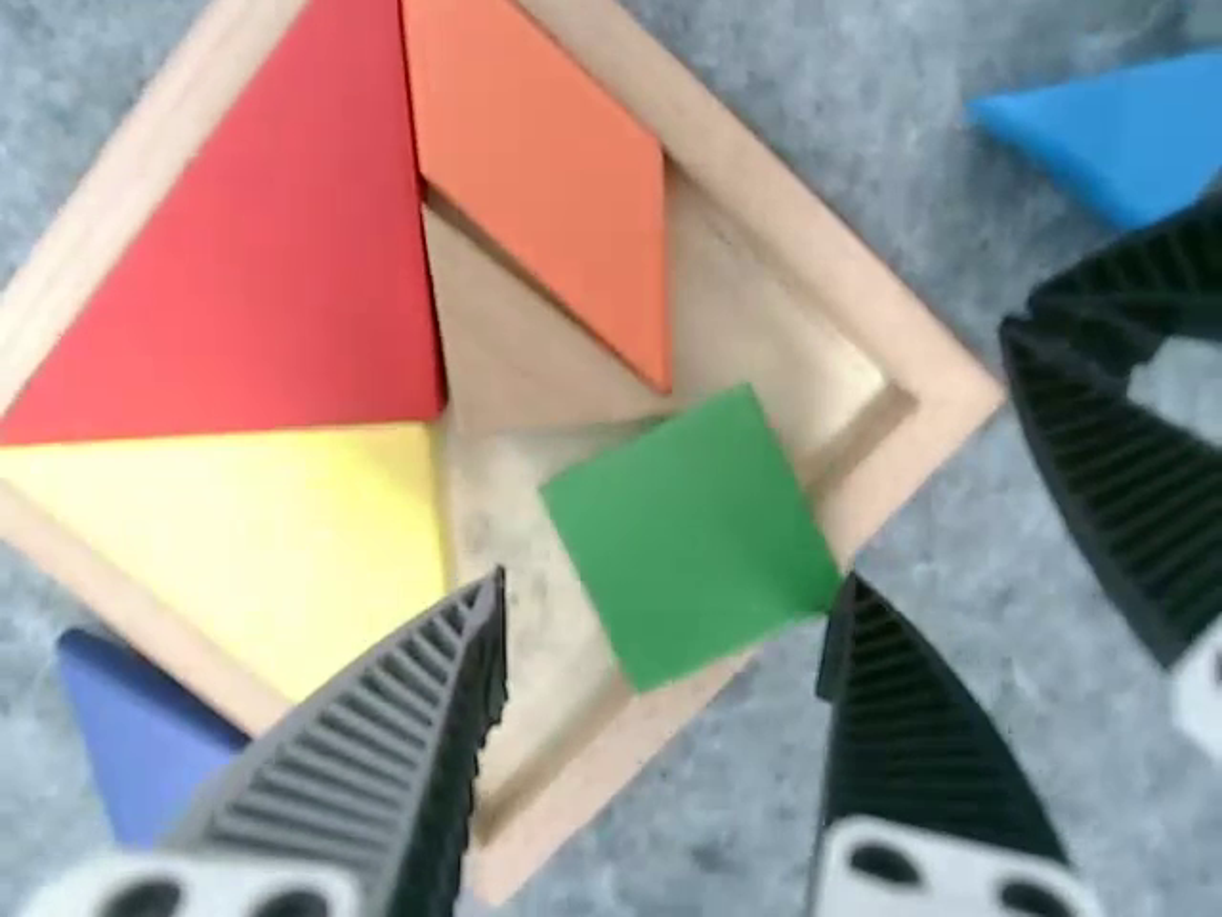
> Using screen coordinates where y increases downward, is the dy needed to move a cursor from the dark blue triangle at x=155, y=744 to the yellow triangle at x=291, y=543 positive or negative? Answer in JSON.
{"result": "negative"}
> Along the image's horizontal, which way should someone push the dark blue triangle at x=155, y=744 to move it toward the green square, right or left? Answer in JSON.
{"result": "right"}
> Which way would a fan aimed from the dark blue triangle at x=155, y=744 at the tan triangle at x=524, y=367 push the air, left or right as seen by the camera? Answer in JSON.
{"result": "right"}
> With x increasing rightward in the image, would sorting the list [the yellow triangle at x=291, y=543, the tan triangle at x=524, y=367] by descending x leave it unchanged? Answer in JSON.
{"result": "no"}
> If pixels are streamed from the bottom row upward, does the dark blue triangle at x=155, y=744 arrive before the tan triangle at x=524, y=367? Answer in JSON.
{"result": "yes"}
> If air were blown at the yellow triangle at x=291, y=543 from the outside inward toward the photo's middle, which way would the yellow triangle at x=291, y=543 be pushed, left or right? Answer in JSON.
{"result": "right"}
